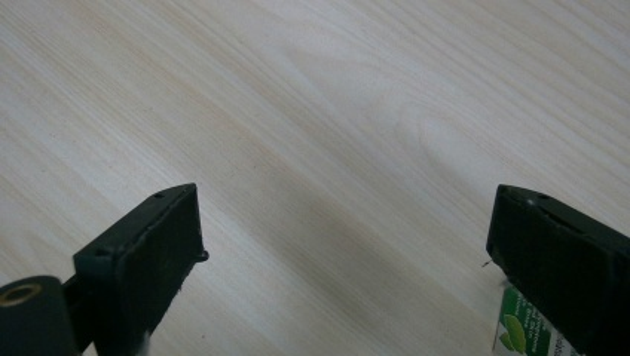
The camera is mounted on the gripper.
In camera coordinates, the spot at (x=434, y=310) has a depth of 6.9 inches.
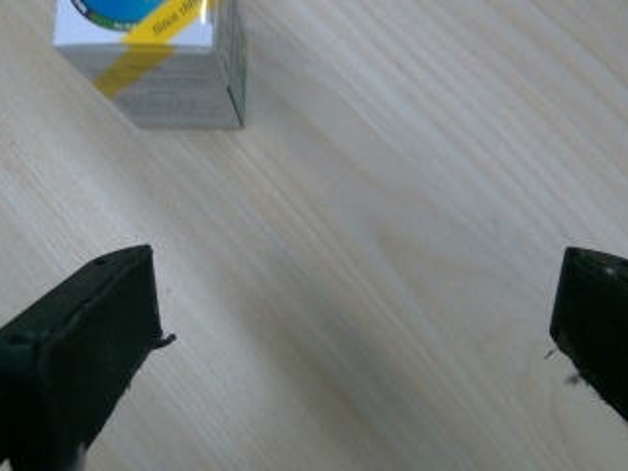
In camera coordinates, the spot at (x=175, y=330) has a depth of 6.6 inches.
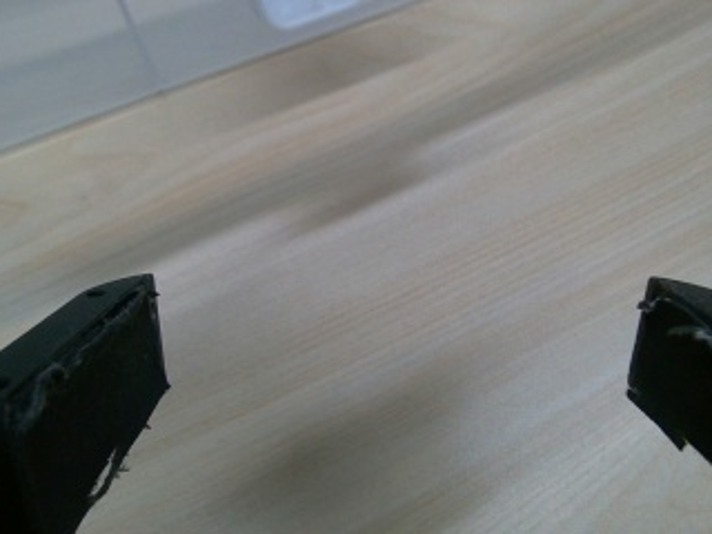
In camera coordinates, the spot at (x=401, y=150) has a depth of 6.8 inches.
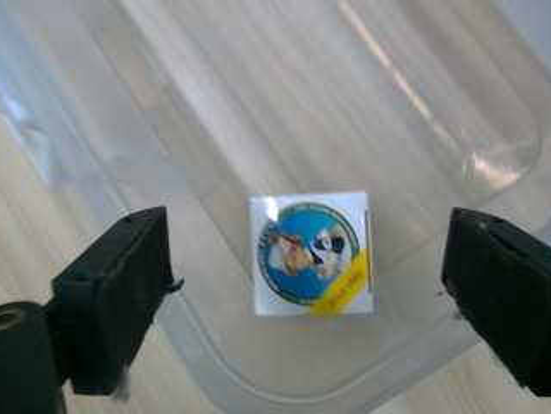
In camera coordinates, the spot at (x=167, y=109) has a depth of 8.5 inches.
